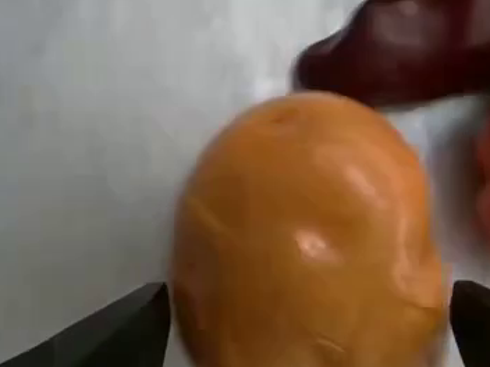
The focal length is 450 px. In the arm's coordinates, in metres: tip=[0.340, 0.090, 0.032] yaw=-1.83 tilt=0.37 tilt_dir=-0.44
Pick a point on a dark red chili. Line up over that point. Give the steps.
Dark red chili: at (472, 36)
Going straight down, the gripper lands at: (313, 303)
Gap right in the image ≈ 0.046 m
Gap up in the image ≈ 0.071 m
Image right, in the arm's axes = (cos(yaw), sin(yaw)) = (cos(-1.83), sin(-1.83)) = (-0.256, -0.967)
Image up, in the arm's axes = (-sin(yaw), cos(yaw)) = (0.967, -0.256)
Move = gap right × image right + gap up × image up = 0.046 × (-0.256, -0.967) + 0.071 × (0.967, -0.256) = (0.057, -0.063) m
Target = tip + move = (0.340, 0.090) + (0.057, -0.063) = (0.397, 0.027) m
Distance to move = √(0.057² + (-0.063)²) = 0.085 m
Lined up to begin with (within 0.02 m)? 0.085 ≥ 0.02, so no
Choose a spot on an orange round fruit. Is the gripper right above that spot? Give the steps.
Orange round fruit: at (305, 271)
Going straight down, the gripper lands at: (313, 303)
Gap right in the image ≈ -0.004 m
Gap up in the image ≈ 0.009 m
Image right, in the arm's axes = (cos(yaw), sin(yaw)) = (cos(-1.83), sin(-1.83)) = (-0.256, -0.967)
Image up, in the arm's axes = (-sin(yaw), cos(yaw)) = (0.967, -0.256)
Move = gap right × image right + gap up × image up = -0.004 × (-0.256, -0.967) + 0.009 × (0.967, -0.256) = (0.010, 0.002) m
Target = tip + move = (0.340, 0.090) + (0.010, 0.002) = (0.350, 0.092) m
Distance to move = √(0.010² + 0.002²) = 0.010 m
Lined up (within 0.02 m)? 0.010 < 0.02, so yes
